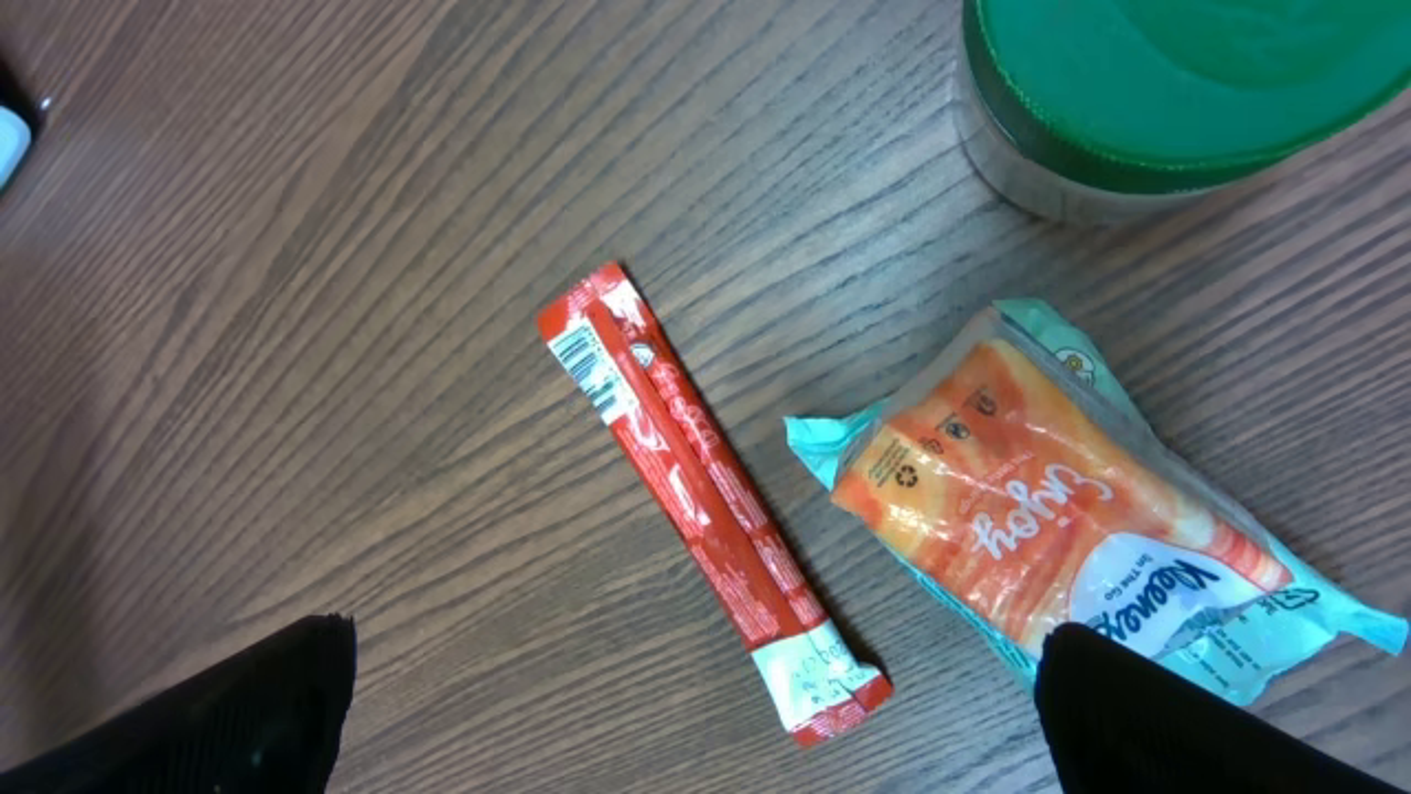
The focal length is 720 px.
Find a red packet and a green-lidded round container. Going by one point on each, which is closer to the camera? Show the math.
Red packet: pixel (600, 329), depth: about 22.0 cm
Green-lidded round container: pixel (1138, 98), depth: about 10.5 cm
Depths: 10.5 < 22.0
Closer: green-lidded round container
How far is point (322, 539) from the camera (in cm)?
28.0
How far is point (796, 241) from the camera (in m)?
0.207
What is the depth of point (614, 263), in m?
0.219
